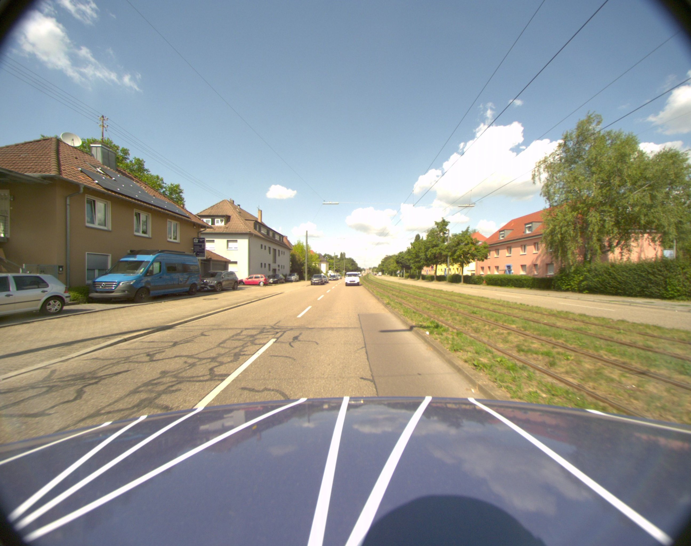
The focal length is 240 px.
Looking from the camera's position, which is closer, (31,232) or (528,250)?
(31,232)

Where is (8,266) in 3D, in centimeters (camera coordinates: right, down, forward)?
(-1508, -41, 1083)

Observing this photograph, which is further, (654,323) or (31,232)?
(31,232)

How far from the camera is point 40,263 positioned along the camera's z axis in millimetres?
10835

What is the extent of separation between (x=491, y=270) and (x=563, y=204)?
74.0 ft

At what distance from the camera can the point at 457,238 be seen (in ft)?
131

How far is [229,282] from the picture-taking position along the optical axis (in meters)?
20.2

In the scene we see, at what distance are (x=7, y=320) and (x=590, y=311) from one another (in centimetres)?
2446

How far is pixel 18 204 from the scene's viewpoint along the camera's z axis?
35.5 feet

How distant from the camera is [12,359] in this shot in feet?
16.0

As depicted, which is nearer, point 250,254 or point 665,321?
point 665,321

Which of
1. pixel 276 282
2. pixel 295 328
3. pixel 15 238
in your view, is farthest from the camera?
pixel 276 282

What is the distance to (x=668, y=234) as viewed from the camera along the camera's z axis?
17.2 metres

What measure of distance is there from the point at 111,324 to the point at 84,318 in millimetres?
1828

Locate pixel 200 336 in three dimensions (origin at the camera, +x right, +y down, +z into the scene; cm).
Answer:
(-413, 172, 686)

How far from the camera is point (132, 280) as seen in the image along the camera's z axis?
11430mm

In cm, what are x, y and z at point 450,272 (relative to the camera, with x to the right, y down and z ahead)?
(2577, -78, 6043)

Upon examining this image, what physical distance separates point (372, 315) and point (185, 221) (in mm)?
16356

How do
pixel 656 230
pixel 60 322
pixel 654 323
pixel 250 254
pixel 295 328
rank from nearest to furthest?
pixel 295 328 < pixel 60 322 < pixel 654 323 < pixel 656 230 < pixel 250 254

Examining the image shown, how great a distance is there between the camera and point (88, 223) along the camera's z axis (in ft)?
40.8

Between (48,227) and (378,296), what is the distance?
1784cm

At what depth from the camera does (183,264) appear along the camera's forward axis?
14.9m

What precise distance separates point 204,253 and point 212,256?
4.22 m
